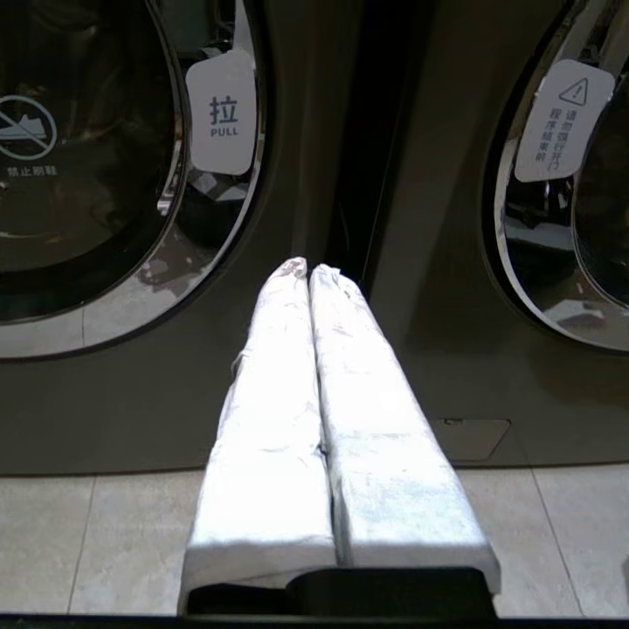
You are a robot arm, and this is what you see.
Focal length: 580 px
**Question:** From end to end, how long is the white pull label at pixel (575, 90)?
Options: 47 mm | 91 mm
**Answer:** 91 mm

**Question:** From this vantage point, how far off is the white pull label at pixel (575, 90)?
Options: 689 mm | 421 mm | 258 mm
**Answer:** 421 mm

